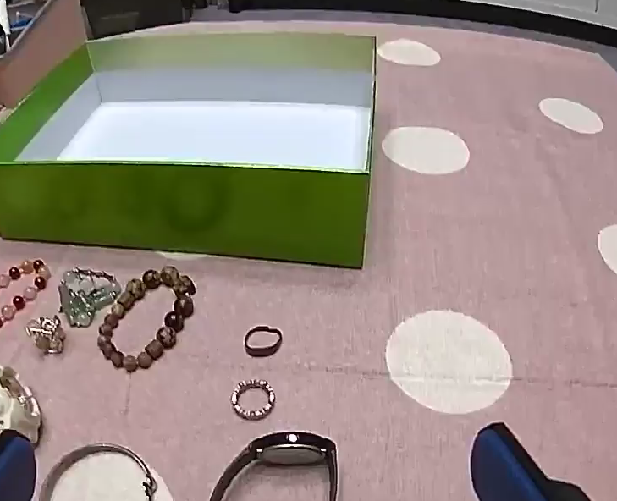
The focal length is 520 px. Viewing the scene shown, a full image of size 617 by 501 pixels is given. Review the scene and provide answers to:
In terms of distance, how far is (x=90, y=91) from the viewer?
0.467m

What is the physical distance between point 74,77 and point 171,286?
0.836 feet

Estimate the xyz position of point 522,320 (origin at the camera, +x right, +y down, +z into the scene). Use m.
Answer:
(0.132, 0.041, 0.299)

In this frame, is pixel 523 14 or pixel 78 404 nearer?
pixel 78 404

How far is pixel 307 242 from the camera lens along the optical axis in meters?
0.317

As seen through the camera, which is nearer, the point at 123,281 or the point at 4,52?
the point at 123,281

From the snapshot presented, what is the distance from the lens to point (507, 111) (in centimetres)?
47.5

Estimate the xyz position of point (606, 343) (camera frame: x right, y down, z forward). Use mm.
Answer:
(187, 54, 283)

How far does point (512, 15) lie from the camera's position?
5.846ft

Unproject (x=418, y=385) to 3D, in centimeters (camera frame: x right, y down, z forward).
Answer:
(6.0, 7.1, 26.9)

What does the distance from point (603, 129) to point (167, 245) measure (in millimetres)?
434

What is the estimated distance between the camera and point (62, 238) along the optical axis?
0.344 m

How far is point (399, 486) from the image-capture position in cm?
22.9

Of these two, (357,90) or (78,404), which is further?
(357,90)

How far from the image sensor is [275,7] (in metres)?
1.871

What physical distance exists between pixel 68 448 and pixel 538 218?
0.348 metres

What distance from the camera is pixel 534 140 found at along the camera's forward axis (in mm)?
438

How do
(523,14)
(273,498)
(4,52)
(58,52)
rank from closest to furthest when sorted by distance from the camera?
1. (273,498)
2. (4,52)
3. (58,52)
4. (523,14)

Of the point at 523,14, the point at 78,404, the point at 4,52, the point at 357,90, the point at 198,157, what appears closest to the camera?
the point at 78,404

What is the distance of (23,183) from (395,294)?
0.827 feet

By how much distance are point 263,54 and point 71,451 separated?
35.6 cm

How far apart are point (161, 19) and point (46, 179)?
1681mm

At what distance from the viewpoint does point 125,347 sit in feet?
0.936
